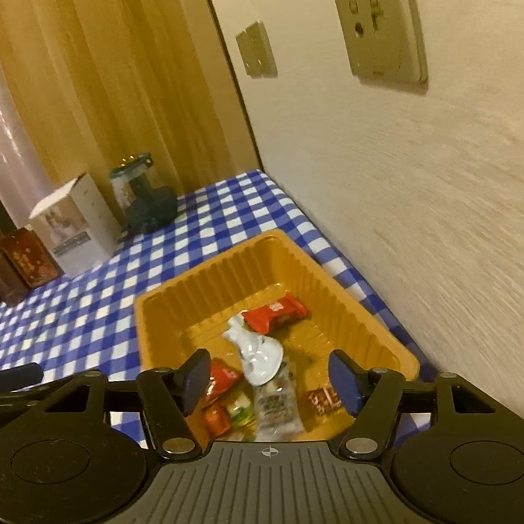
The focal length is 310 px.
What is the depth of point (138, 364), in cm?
38.4
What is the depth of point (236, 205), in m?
0.634
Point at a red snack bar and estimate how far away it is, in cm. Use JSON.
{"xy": [274, 317], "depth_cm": 34.3}
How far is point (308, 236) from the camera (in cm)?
48.1
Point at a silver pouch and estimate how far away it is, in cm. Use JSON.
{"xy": [258, 353], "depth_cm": 31.0}
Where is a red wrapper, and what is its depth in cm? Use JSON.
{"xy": [223, 378], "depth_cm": 29.4}
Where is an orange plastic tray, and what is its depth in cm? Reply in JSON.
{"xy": [162, 309], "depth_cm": 38.5}
